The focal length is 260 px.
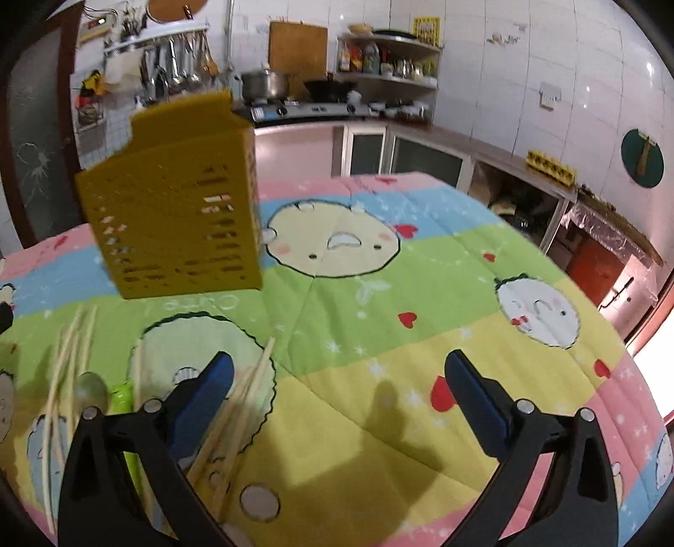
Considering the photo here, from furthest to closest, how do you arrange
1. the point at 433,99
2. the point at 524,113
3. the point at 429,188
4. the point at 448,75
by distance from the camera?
1. the point at 433,99
2. the point at 448,75
3. the point at 524,113
4. the point at 429,188

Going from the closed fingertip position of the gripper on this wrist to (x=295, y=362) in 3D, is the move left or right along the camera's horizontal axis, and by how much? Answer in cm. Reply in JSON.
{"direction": "left", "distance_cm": 2.9}

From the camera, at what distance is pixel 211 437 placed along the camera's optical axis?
11.4 centimetres

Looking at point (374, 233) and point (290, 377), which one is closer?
point (290, 377)

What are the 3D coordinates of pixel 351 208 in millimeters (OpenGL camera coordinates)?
(18, 85, -315)

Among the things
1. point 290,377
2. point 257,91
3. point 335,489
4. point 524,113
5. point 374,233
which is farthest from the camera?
point 524,113

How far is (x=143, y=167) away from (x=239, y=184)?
0.247 feet

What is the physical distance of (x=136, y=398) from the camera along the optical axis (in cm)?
11.8

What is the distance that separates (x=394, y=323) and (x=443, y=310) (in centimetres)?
4.3

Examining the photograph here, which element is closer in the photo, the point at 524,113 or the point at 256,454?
the point at 256,454

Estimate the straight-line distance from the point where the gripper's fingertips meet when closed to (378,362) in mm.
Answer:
44

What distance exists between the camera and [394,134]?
4.331 ft

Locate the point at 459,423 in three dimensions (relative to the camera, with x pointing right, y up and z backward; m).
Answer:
(0.073, -0.088, -0.125)

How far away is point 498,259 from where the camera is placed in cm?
24.2

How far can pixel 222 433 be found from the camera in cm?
11.9

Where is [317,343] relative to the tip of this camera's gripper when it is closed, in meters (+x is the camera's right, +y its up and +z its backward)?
(-0.015, -0.009, -0.043)

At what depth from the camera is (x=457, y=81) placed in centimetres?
128.3

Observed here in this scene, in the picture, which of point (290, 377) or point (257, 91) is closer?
point (290, 377)

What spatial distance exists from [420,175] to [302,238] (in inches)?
11.16

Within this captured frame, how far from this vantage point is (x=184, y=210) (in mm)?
160

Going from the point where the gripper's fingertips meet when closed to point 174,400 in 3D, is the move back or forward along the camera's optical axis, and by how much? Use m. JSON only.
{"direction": "back", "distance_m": 0.062}

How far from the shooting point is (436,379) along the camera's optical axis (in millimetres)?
148

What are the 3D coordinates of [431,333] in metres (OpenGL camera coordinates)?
(0.068, -0.041, -0.175)

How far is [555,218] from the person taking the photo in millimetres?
797

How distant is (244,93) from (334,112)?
47.6 centimetres

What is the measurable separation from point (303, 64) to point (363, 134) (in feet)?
2.316

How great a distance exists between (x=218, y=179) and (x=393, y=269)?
161 mm
